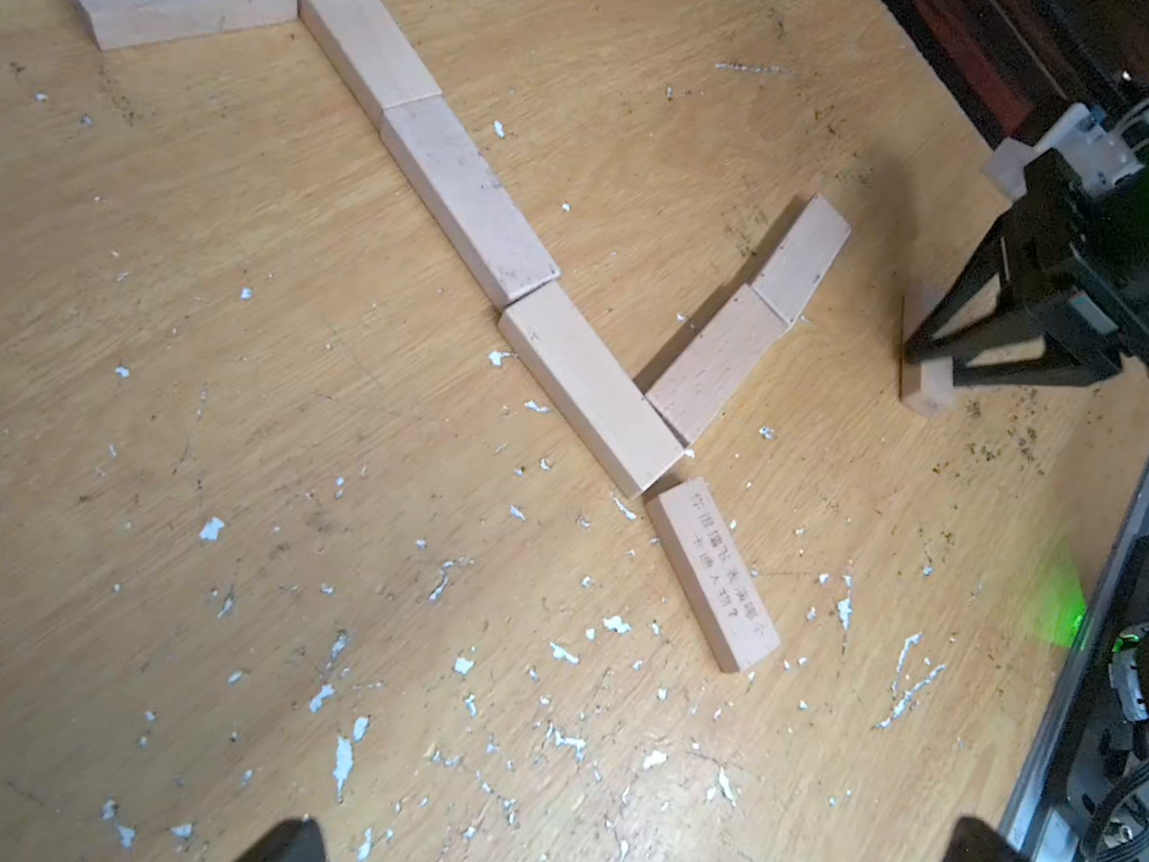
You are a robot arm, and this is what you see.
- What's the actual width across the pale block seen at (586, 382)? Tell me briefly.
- 1.3in wide.
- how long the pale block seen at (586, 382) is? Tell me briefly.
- 3.5in or so.
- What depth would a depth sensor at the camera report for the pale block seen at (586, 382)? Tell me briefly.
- Maybe 10.6in.
